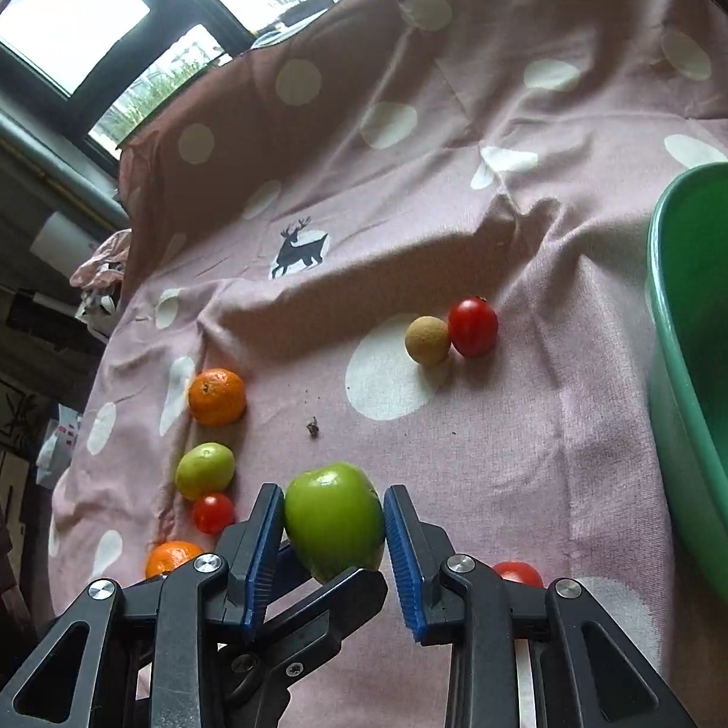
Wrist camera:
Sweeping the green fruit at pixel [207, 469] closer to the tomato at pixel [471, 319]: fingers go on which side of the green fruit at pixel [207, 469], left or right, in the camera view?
left
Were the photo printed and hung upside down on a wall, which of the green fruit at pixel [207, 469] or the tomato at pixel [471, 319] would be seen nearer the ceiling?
the green fruit
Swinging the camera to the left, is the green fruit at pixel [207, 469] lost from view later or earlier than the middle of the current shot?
later
